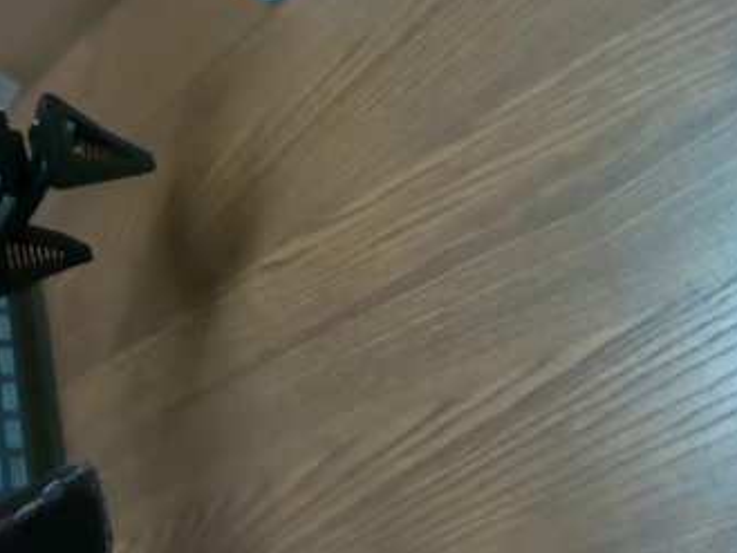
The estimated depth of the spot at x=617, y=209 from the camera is 0.41 metres.
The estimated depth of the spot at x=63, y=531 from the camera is 0.09 metres.
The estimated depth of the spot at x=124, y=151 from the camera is 0.50 metres.
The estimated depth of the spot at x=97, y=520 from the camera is 0.10 metres.
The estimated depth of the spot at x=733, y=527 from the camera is 0.36 metres.
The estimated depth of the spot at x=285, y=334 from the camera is 0.58 metres.
